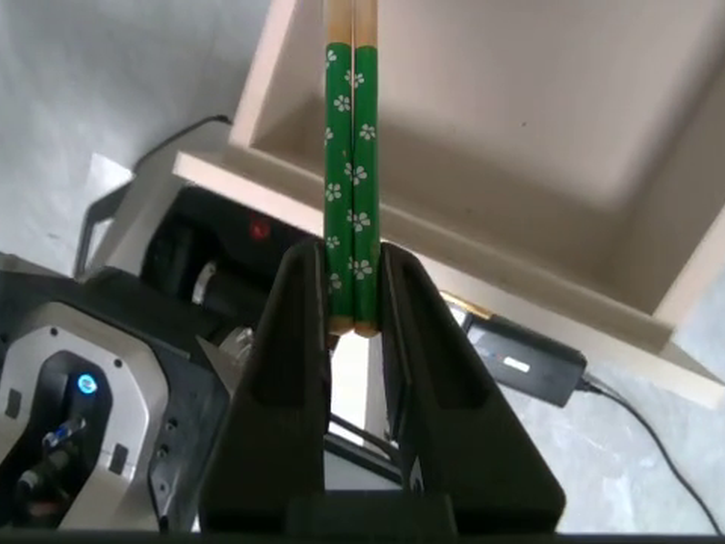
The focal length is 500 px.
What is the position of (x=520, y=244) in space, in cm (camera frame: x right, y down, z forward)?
(15.2, -2.7, 50.3)

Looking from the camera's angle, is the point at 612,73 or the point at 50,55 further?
the point at 50,55

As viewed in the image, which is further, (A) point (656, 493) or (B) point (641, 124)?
(A) point (656, 493)

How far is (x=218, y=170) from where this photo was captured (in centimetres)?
33.5

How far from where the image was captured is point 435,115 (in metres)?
0.489

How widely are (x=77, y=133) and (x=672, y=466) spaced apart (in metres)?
1.285

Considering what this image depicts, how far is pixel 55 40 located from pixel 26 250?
1.556 ft

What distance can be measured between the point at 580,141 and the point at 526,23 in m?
0.116

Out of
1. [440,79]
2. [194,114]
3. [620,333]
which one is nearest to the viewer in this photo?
[620,333]

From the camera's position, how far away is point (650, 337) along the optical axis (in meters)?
0.346

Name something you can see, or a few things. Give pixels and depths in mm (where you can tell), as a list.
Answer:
- chopsticks (352, 151)
- pale drawer floor (544, 105): 470 mm

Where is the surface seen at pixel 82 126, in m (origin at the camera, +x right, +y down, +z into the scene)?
(-0.573, -0.298, 0.959)

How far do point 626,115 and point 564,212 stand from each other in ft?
0.315

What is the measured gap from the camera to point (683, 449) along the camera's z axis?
91.1 cm

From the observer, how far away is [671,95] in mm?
451

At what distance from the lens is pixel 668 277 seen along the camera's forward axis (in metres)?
0.366

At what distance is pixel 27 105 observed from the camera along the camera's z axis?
96.9 centimetres

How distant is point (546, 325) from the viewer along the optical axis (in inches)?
13.11
